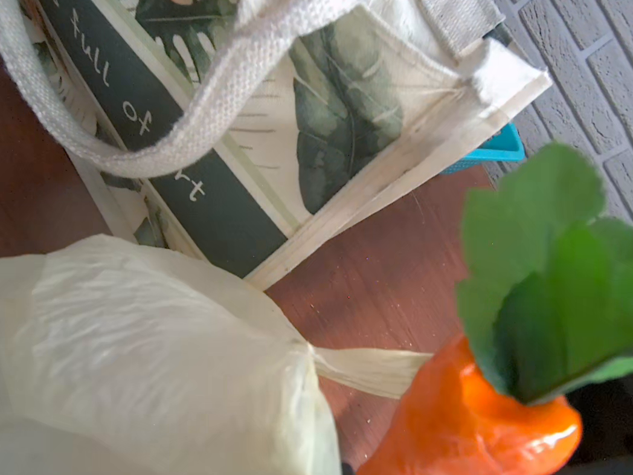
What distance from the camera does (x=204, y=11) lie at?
17.8cm

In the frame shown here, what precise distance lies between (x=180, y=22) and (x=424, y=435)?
0.18 metres

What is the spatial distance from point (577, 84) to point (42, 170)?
0.72 m

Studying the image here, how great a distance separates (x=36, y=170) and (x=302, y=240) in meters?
0.21

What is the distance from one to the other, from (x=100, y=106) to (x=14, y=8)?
5.4 cm

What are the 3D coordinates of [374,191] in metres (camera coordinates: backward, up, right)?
(-0.173, 0.018, 0.025)

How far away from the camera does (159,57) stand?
7.66 inches

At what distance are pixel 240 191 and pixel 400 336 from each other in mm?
296

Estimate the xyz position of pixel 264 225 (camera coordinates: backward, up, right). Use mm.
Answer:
(-200, 5, -25)

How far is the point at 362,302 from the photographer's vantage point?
0.42 meters

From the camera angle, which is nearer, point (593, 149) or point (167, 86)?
point (167, 86)

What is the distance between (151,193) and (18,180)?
0.10m

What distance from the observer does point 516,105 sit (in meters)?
0.22

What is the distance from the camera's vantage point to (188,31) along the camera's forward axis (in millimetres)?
186

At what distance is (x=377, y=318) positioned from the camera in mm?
427

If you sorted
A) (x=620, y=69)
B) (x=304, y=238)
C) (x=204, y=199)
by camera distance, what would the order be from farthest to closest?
(x=620, y=69), (x=204, y=199), (x=304, y=238)

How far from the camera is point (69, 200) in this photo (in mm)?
291

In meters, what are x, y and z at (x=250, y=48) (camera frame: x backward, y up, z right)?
(-0.133, 0.056, -0.021)

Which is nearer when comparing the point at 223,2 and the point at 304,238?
the point at 223,2

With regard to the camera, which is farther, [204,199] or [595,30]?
[595,30]

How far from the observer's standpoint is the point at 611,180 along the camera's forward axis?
64.6 cm

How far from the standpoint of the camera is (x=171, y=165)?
180 millimetres

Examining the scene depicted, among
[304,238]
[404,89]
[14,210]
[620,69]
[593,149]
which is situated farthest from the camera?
[593,149]
